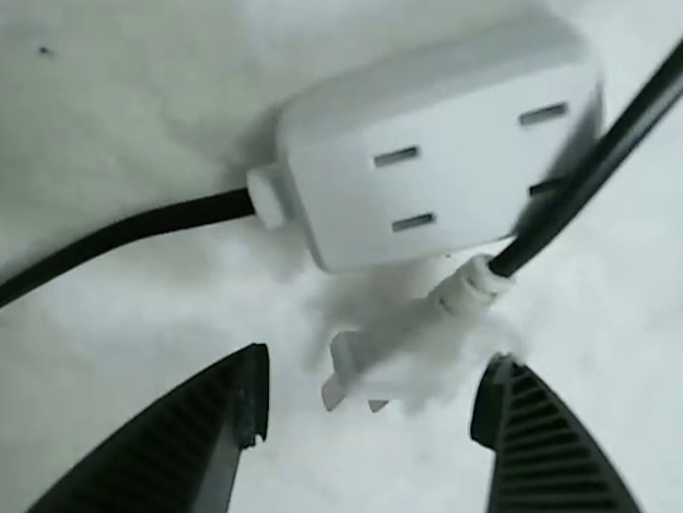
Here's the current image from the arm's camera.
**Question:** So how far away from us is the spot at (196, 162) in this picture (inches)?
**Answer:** 4.7 inches

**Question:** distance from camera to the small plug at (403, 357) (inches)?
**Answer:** 4.7 inches

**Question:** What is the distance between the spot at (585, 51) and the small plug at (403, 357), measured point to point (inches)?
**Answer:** 2.4 inches

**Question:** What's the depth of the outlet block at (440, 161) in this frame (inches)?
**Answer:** 3.9 inches

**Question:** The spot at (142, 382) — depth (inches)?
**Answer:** 5.8 inches

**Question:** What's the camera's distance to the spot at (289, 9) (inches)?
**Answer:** 4.2 inches

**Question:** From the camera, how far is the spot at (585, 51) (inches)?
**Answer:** 3.6 inches

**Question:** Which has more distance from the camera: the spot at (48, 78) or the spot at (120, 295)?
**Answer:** the spot at (120, 295)

